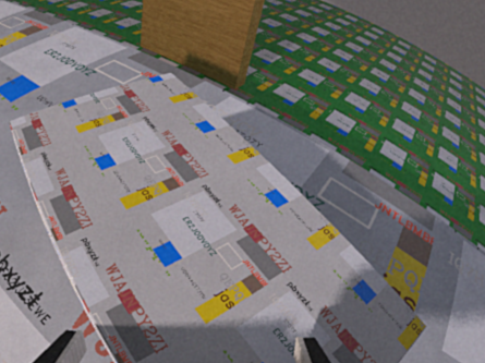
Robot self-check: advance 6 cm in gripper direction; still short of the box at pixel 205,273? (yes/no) No.
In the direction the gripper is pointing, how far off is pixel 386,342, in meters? 0.014 m.
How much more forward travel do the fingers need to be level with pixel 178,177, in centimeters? 7.0 cm.
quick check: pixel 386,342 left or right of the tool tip Right.
